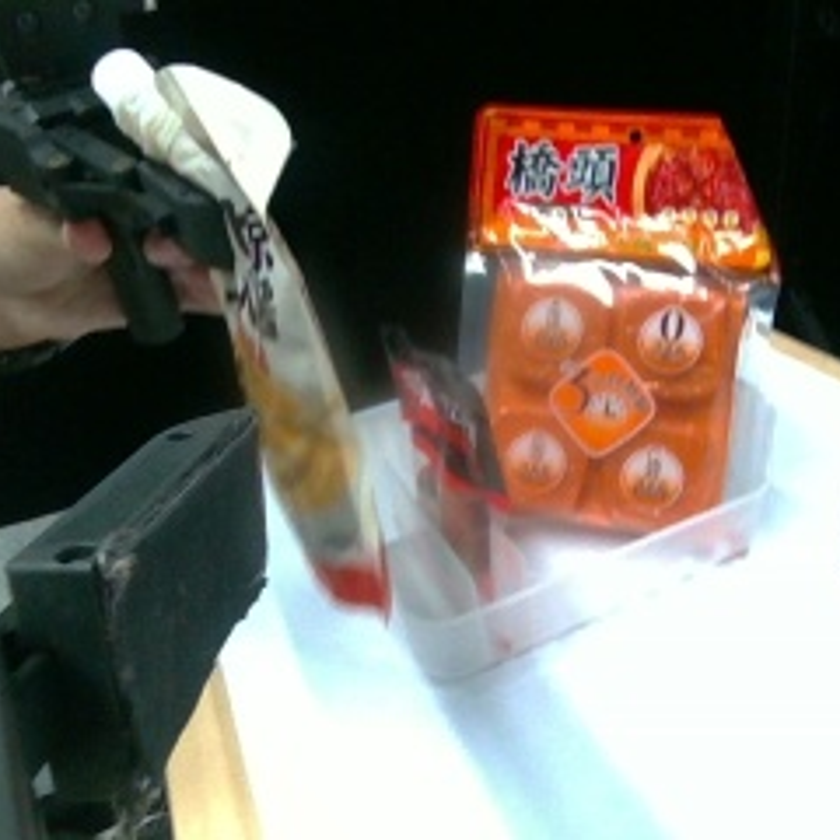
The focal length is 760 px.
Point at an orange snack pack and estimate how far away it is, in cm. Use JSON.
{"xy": [621, 243], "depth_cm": 44.2}
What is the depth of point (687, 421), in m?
0.439
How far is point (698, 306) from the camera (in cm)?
43.0
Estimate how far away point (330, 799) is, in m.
0.337
